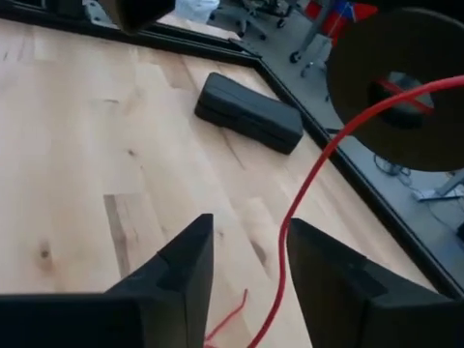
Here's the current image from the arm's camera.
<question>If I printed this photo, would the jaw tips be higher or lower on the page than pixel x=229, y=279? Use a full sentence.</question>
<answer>The jaw tips are higher in the photo.</answer>
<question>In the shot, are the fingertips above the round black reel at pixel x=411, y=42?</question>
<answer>No.</answer>
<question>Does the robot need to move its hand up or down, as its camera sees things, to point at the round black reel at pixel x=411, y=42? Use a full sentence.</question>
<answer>In the camera picture, the jaws need to travel toward the round black reel at pixel x=411, y=42 by going up.</answer>
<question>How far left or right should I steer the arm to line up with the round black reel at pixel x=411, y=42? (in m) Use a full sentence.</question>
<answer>Taken left-right from the claw, the round black reel at pixel x=411, y=42 is located 0.051 metres right.</answer>
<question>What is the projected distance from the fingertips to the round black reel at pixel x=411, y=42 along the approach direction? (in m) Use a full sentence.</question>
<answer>The remaining forward travel before the fingers are even with the round black reel at pixel x=411, y=42 is 0.014 metres.</answer>
